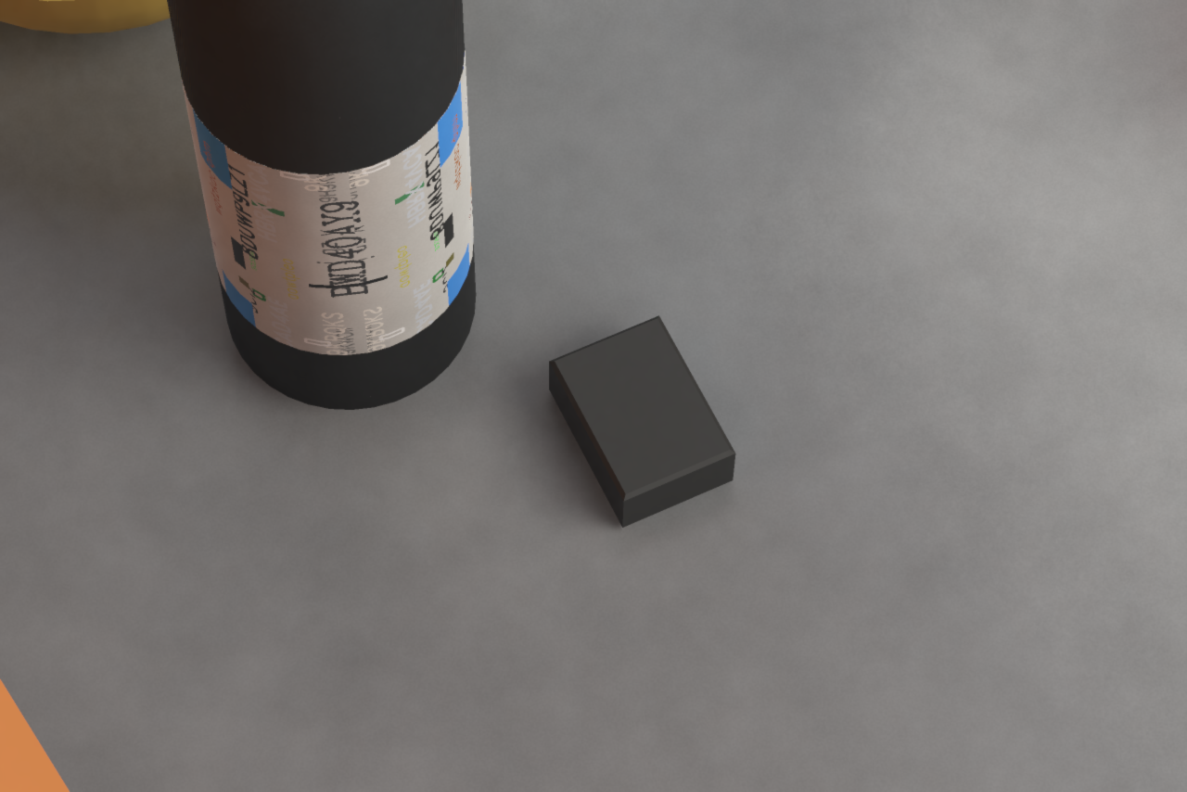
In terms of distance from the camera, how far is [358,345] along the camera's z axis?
1083mm

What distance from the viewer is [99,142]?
3.849 ft

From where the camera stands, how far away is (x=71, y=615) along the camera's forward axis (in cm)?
108.7

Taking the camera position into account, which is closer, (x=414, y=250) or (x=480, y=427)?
(x=414, y=250)

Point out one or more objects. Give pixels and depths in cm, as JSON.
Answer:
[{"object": "block", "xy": [641, 421], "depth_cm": 109.6}]

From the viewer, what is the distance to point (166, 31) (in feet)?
3.922

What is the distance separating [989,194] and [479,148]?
184 millimetres

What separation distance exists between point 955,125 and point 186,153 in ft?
0.912

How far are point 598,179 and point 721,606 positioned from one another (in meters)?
0.172

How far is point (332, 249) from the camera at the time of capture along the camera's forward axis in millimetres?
1026

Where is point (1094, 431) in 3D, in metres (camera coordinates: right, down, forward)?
(0.173, 0.012, 1.122)

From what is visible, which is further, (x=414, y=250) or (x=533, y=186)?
(x=533, y=186)

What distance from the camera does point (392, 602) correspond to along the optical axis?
3.577 feet

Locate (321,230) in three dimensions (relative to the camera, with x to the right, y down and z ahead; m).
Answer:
(-0.085, -0.052, 1.016)

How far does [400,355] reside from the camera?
1.099 meters

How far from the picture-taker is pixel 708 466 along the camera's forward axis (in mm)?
1091

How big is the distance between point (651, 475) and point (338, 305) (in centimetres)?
12.0
